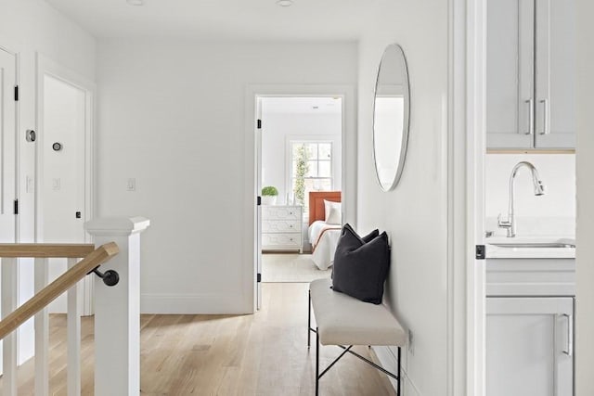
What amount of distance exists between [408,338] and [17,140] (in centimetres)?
273

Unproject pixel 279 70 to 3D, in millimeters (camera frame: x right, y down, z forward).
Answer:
(-156, -1160, 4234)

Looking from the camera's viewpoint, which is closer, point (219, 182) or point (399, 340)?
point (399, 340)

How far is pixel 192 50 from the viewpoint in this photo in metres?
4.21

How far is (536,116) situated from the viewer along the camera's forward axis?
2055 millimetres

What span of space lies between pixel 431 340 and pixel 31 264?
265 cm

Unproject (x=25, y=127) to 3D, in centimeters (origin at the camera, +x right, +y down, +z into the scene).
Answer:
(-183, -47, 314)

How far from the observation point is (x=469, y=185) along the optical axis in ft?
5.90

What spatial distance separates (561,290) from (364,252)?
1095mm

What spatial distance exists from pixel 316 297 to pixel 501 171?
1301 millimetres

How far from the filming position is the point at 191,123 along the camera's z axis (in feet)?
13.8

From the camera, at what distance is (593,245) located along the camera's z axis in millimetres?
798

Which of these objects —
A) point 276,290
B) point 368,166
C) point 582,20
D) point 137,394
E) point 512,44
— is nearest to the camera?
point 582,20

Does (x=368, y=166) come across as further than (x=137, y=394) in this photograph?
Yes

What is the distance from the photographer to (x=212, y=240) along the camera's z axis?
13.9 ft

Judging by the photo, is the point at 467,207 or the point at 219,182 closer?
the point at 467,207

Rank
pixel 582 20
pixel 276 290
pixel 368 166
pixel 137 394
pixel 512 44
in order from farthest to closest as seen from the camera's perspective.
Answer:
pixel 276 290 > pixel 368 166 > pixel 512 44 > pixel 137 394 > pixel 582 20

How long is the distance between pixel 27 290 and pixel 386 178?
98.4 inches

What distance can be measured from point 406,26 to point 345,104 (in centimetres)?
174

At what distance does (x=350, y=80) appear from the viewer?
167 inches

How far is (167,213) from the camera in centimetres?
423

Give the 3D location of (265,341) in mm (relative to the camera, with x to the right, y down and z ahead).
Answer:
(-231, 1067, 3467)

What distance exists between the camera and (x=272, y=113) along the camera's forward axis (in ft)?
26.5
